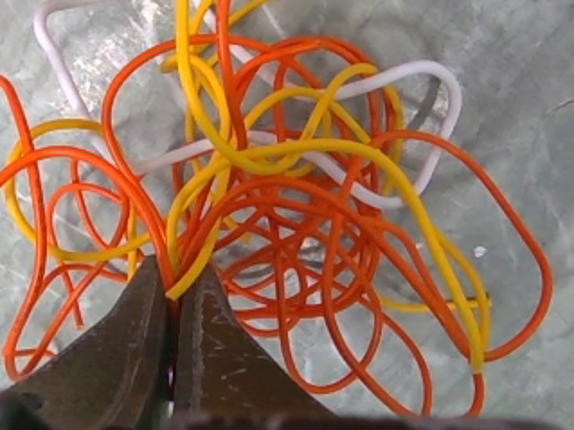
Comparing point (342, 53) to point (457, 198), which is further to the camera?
point (457, 198)

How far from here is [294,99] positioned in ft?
0.571

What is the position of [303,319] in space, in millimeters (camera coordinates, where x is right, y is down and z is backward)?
(4, 29, -200)

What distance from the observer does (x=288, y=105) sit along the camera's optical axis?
0.572ft

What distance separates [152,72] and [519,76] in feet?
0.295

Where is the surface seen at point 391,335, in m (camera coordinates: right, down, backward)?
(0.028, 0.033, -0.202)

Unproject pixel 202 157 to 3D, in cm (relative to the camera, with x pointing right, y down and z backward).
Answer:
(-2.2, -1.5, -18.2)

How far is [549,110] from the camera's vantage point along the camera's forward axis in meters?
0.177

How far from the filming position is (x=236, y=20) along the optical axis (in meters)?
0.172

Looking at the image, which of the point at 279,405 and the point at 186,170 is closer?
the point at 279,405

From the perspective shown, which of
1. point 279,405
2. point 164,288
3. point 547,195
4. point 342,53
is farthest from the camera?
point 547,195

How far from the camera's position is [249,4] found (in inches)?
6.61

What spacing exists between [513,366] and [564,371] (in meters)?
0.013

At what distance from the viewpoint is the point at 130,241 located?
0.604 ft

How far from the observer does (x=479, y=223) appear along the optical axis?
0.618 ft

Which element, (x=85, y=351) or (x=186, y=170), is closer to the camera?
(x=85, y=351)

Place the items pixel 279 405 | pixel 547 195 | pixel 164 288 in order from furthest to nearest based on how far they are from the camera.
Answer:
pixel 547 195 > pixel 164 288 > pixel 279 405

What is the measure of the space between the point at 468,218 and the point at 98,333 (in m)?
0.116

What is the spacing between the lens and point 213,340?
0.098 meters

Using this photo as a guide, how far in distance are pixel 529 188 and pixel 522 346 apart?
1.81 inches

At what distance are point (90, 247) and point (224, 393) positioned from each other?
125 millimetres

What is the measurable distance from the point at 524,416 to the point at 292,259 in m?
0.086

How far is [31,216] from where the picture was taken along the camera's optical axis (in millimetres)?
194
